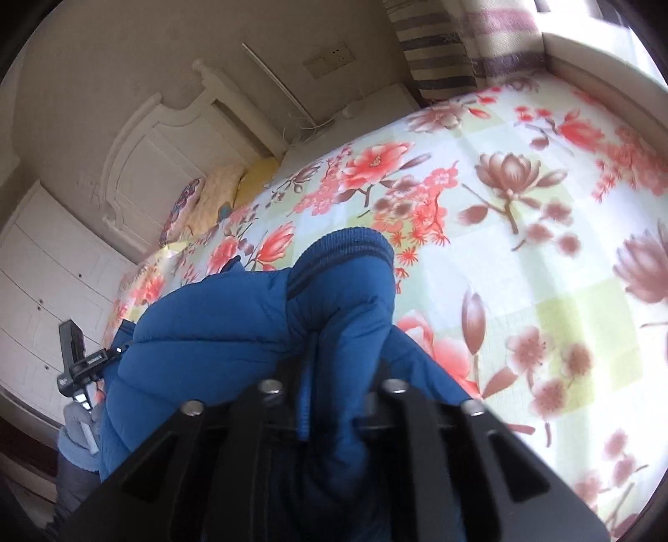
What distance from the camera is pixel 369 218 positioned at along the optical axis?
0.180 meters

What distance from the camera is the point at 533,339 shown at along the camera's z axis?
3.23 inches

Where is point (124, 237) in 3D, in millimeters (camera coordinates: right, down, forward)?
(-1433, -260, 1336)

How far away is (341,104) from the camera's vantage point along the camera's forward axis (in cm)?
79.0

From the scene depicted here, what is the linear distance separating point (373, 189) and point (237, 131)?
0.906 metres

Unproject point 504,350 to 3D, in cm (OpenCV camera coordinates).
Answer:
(7.3, 3.2, 8.8)

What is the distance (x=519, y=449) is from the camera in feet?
0.147

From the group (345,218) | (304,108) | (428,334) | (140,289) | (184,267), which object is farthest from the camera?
(304,108)

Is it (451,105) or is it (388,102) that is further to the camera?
(388,102)

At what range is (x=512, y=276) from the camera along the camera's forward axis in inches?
3.98

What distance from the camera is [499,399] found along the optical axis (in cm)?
7.9

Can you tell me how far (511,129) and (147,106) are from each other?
3.993ft

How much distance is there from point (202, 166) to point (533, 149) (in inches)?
46.13

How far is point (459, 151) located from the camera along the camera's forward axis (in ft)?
0.530

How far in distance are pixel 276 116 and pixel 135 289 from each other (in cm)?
76.6

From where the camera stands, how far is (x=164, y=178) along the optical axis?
39.30 inches

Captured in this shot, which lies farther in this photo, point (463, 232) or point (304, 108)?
point (304, 108)
